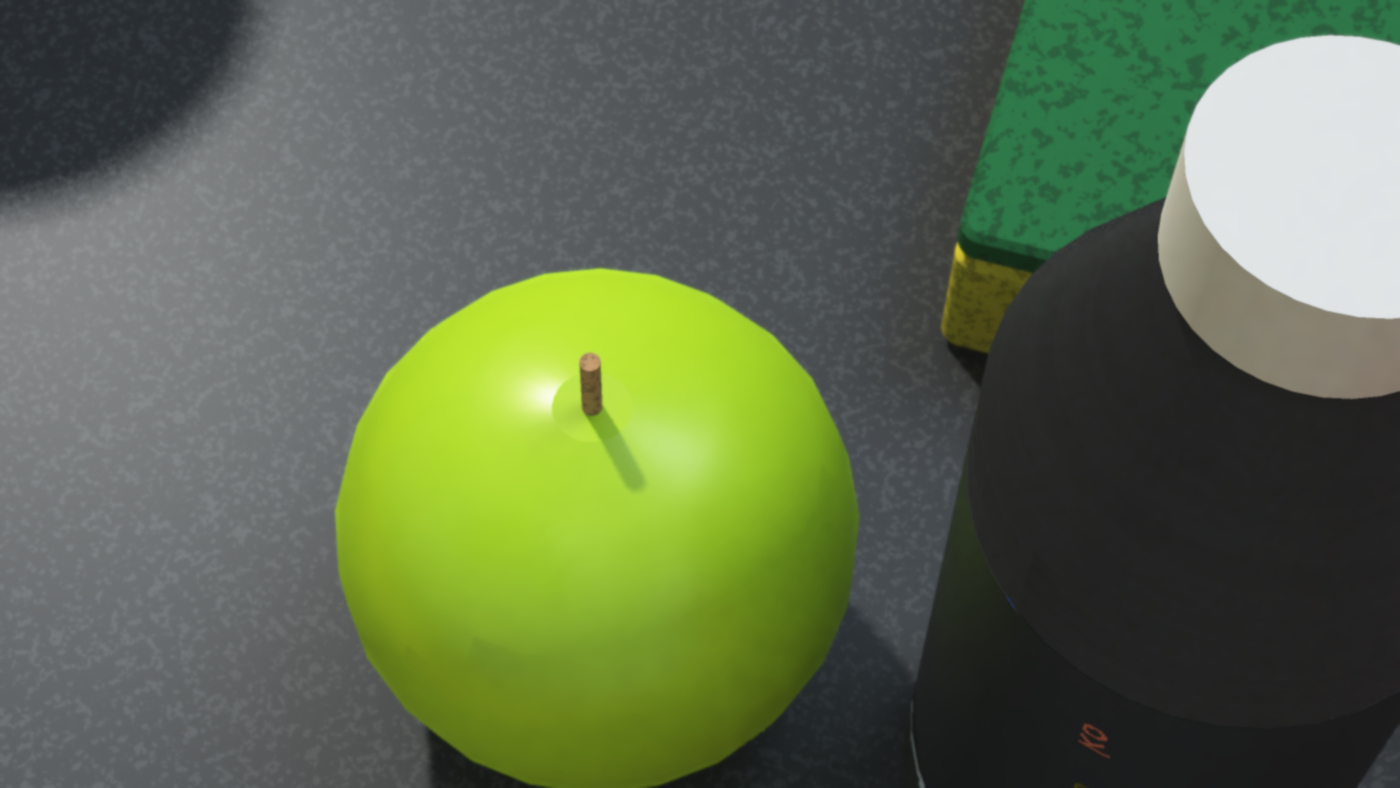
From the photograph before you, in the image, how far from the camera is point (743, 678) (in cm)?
28.8

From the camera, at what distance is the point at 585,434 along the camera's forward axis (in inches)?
11.11

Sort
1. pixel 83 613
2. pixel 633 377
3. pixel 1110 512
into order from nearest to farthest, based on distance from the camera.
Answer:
pixel 1110 512 → pixel 633 377 → pixel 83 613

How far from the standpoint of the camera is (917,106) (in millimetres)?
385

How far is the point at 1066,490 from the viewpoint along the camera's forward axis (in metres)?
0.231

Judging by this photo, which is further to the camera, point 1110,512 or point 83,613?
point 83,613

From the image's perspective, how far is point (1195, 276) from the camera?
209 mm

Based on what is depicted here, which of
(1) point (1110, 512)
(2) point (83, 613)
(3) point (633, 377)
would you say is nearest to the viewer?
(1) point (1110, 512)

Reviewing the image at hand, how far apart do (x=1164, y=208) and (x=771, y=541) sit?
8.3 cm

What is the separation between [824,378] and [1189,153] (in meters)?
0.154

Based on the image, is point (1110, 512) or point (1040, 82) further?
point (1040, 82)

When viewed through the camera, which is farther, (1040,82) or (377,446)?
(1040,82)

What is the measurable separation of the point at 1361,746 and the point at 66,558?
7.19 inches

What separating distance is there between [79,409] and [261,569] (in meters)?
0.039

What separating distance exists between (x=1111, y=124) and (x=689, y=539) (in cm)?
10.5

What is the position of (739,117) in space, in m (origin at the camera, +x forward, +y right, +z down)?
(0.384, 0.006, -0.044)

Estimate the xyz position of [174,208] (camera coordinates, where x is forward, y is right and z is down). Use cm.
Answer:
(37.3, -8.2, -2.9)

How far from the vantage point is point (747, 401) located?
0.290 m

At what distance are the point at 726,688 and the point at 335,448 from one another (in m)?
0.090

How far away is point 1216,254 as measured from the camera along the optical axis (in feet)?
0.670

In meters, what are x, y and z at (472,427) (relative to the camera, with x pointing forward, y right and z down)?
(0.285, -0.027, 0.004)

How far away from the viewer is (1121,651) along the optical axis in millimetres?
236

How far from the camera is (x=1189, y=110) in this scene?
13.69 inches
